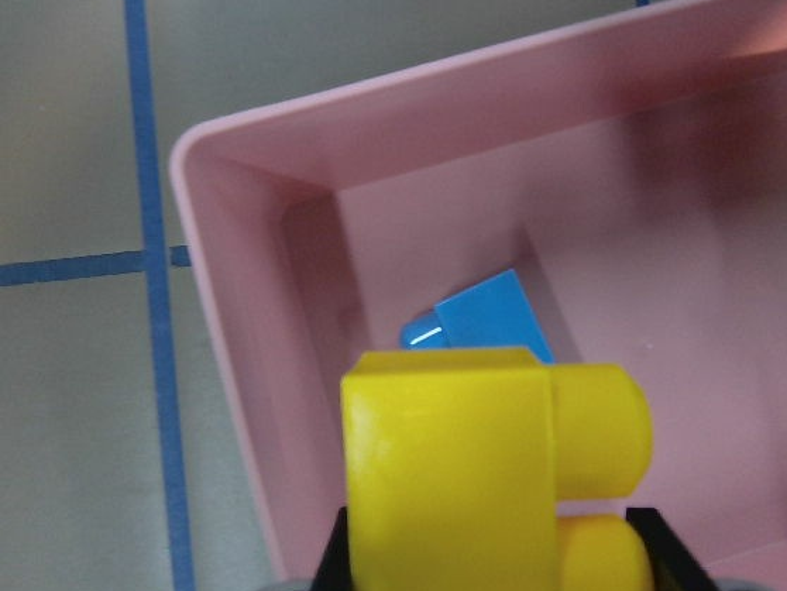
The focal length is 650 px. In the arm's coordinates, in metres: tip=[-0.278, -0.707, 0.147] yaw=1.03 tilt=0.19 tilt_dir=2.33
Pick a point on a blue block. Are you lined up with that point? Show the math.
Blue block: pixel (490, 315)
Where the gripper would land: (505, 530)
Gap right in the picture ≈ 0.009 m, ignoring height (the point only appears left of the landing spot because of the viewpoint)
Gap up in the picture ≈ 0.058 m
Picture right, in the arm's axes = (cos(yaw), sin(yaw)) = (cos(1.03), sin(1.03)) = (0.515, 0.857)
Picture up, in the arm's axes = (-sin(yaw), cos(yaw)) = (-0.857, 0.515)
Move = gap right × picture right + gap up × picture up = 0.009 × (0.515, 0.857) + 0.058 × (-0.857, 0.515) = (-0.045, 0.038) m
New position = tip + move = (-0.278, -0.707) + (-0.045, 0.038) = (-0.323, -0.669) m
Distance to move = √((-0.045)² + 0.038²) = 0.059 m
Lined up (within 0.02 m)? 0.059 ≥ 0.02, so no
